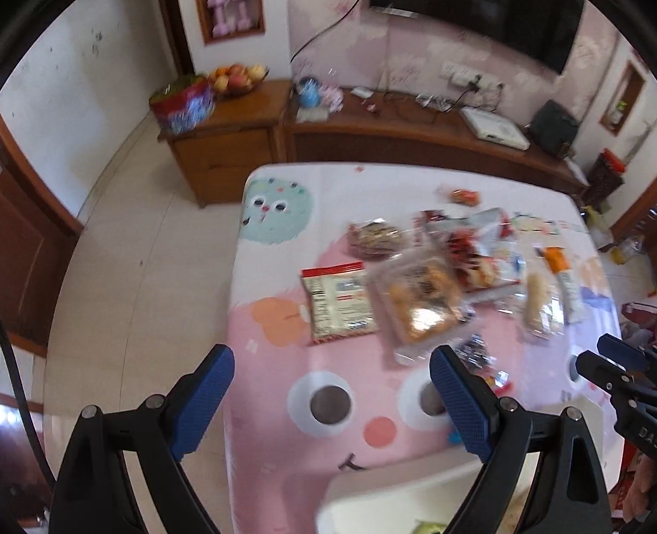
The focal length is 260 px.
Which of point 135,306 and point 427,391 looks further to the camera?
point 135,306

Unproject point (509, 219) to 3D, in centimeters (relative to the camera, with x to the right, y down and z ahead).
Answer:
(29.3, -8.0, 34.9)

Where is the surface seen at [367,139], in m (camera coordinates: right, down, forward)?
(0.161, -0.530, 0.993)

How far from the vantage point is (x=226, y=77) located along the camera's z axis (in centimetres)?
78.9

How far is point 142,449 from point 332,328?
0.724 ft

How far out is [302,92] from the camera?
94.1 cm

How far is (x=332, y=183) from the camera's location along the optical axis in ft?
1.211

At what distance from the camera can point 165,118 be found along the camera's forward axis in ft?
2.267

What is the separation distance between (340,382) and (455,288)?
15.3 cm

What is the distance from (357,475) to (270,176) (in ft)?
1.311

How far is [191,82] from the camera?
2.395ft

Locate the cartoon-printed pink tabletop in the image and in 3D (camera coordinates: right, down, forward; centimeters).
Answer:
(280, 259), at (-5.7, -0.9, 31.1)

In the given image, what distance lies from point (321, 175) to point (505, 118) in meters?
1.422

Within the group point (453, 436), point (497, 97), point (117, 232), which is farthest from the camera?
point (117, 232)

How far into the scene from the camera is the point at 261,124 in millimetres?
804

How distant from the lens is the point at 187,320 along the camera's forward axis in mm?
938

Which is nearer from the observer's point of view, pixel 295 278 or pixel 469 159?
pixel 295 278

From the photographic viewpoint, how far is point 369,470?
0.650ft
